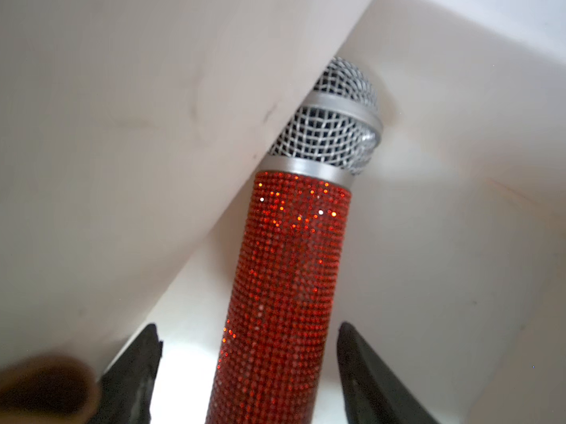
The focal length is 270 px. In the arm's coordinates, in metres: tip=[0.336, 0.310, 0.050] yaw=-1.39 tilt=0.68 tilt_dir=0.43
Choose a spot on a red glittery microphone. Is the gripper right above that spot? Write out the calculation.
Red glittery microphone: at (290, 279)
Going straight down, the gripper lands at: (246, 338)
Gap right in the picture ~ 0.016 m
Gap up in the picture ~ 0.020 m
Picture right, in the arm's axes = (cos(yaw), sin(yaw)) = (cos(-1.39), sin(-1.39)) = (0.180, -0.984)
Picture up, in the arm's axes = (-sin(yaw), cos(yaw)) = (0.984, 0.180)
Move = gap right * picture right + gap up * picture up = 0.016 * (0.180, -0.984) + 0.020 * (0.984, 0.180) = (0.023, -0.012) m
Goal = tip + move = (0.336, 0.310) + (0.023, -0.012) = (0.359, 0.298) m
Distance to move = sqrt(0.023**2 + (-0.012)**2) = 0.026 m
Lined up (within 0.02 m)? 0.026 >= 0.02, so no
